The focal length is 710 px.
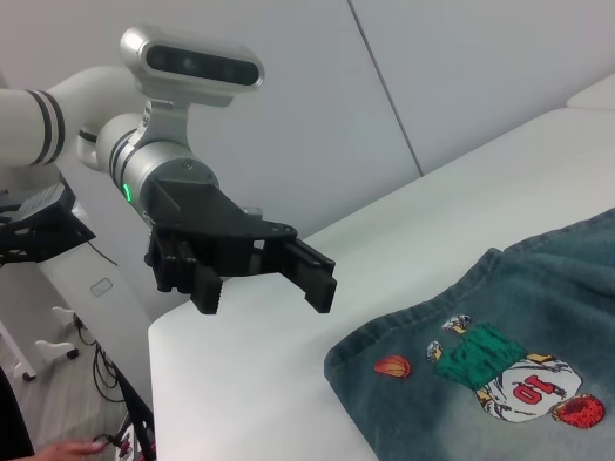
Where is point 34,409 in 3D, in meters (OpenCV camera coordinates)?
(-1.020, 0.671, 2.696)

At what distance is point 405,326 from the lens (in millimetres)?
575

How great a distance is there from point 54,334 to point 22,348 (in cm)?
22.5

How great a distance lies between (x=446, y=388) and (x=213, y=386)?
247mm

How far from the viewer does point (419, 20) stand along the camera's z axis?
87.3 cm

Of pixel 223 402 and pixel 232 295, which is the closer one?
pixel 223 402

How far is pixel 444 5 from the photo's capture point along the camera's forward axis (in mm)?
874

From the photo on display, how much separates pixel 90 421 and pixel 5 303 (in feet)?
3.102

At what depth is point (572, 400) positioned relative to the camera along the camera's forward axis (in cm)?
41.8

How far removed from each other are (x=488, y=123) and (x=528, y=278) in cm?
42.9

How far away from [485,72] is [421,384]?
53.9 centimetres

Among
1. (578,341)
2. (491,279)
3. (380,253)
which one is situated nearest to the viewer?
(578,341)

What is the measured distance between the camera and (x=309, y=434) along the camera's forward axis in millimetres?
510

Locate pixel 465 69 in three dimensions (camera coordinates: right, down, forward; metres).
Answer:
(0.201, -0.205, 0.905)

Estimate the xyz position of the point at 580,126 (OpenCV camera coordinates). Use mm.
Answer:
(317, -122, 830)

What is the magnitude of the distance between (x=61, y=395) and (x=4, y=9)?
2195 mm

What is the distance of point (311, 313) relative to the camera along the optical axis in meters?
0.692

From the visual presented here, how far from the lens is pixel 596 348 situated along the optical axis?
447mm

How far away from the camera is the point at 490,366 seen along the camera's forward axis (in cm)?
48.1

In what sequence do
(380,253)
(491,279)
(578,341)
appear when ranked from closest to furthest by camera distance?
(578,341) < (491,279) < (380,253)

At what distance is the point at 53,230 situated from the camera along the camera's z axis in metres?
1.706

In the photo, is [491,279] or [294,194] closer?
[491,279]
